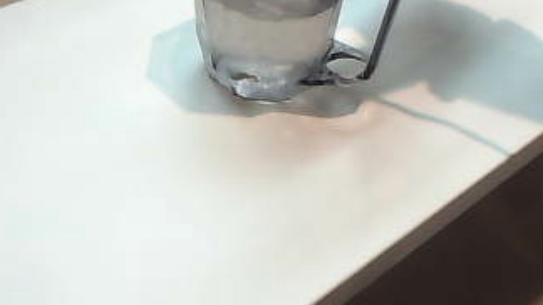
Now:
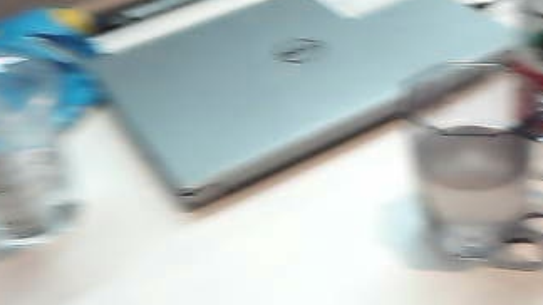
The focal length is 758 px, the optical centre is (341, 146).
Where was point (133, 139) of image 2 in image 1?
out of view
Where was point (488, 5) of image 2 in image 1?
out of view
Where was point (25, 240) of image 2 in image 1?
out of view
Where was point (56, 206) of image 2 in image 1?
out of view
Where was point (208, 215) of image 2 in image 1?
out of view
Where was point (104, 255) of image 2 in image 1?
out of view
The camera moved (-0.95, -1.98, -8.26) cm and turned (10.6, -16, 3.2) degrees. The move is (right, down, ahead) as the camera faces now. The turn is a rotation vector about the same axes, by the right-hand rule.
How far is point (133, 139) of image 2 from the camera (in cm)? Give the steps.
Same point in image 1: out of view, so can't triangulate
Estimated depth ≈ 61.6 cm
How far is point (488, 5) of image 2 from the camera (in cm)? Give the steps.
Same point in image 1: out of view, so can't triangulate
Estimated depth ≈ 73.9 cm
